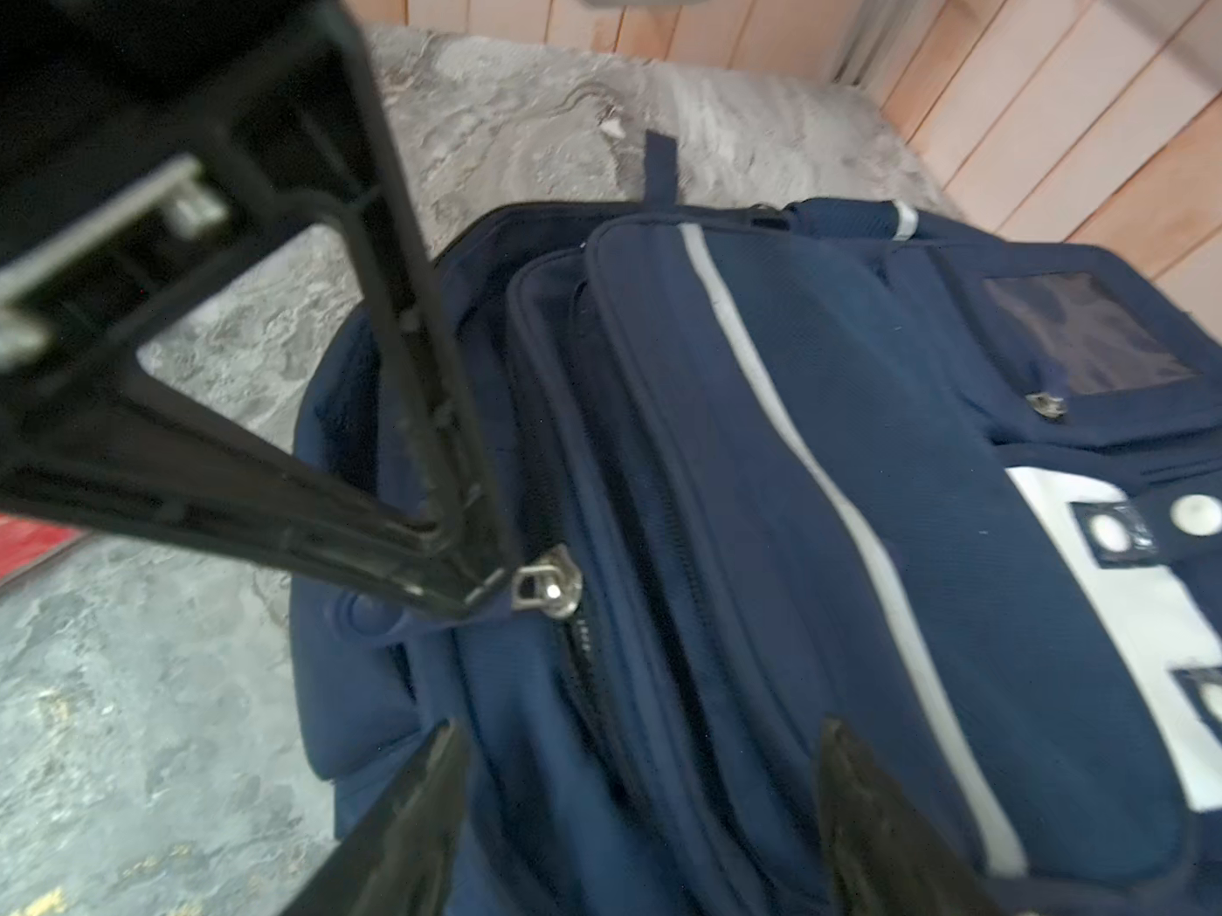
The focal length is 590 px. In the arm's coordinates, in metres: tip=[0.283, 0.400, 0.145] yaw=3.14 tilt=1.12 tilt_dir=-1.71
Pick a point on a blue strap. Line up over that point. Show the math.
Blue strap: pixel (658, 146)
Where the gripper would land: (563, 791)
Gap right in the picture: about 0.053 m
Gap up in the picture: about 0.386 m
Picture right, in the arm's axes = (cos(yaw), sin(yaw)) = (cos(3.14), sin(3.14)) = (-1.000, 0.002)
Picture up, in the arm's axes = (-sin(yaw), cos(yaw)) = (-0.002, -1.000)
Move = gap right * picture right + gap up * picture up = 0.053 * (-1.000, 0.002) + 0.386 * (-0.002, -1.000) = (-0.054, -0.386) m
Target = tip + move = (0.283, 0.400) + (-0.054, -0.386) = (0.229, 0.014) m
Distance to move = sqrt((-0.054)^2 + (-0.386)^2) = 0.390 m
Lined up to begin with (within 0.02 m)? 0.390 >= 0.02, so no
